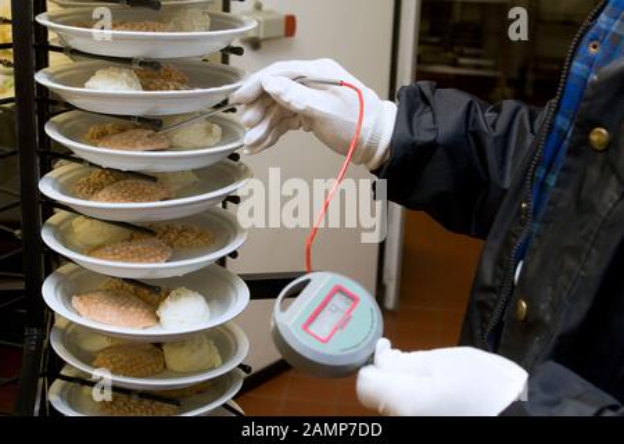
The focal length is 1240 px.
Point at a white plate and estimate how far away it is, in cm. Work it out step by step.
Pixel: (144, 39)
Edge pixels: (36, 20), (253, 28)
Size in pixels = √((253 − 36)² + (28 − 20)²) = 217 px
Real size ≈ 23.1 cm
Distance = focal length × real size ÷ size in pixels = 1240 × 23.1 ÷ 217 = 132.0 cm
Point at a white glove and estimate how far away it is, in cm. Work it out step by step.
Pixel: (440, 382)
Edge pixels: (357, 382), (526, 383)
Size in pixels = √((526 − 357)² + (383 − 382)²) = 169 px
Real size ≈ 16.3 cm
Distance = focal length × real size ÷ size in pixels = 1240 × 16.3 ÷ 169 = 119.6 cm
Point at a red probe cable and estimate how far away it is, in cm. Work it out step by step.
Pixel: (337, 179)
Edge pixels: (308, 272), (361, 90)
Size in pixels = √((361 − 308)² + (272 − 90)²) = 190 px
Real size ≈ 19.6 cm
Distance = focal length × real size ÷ size in pixels = 1240 × 19.6 ÷ 190 = 127.9 cm
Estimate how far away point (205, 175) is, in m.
1.49
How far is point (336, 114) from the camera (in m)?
1.47
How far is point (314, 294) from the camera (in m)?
1.20
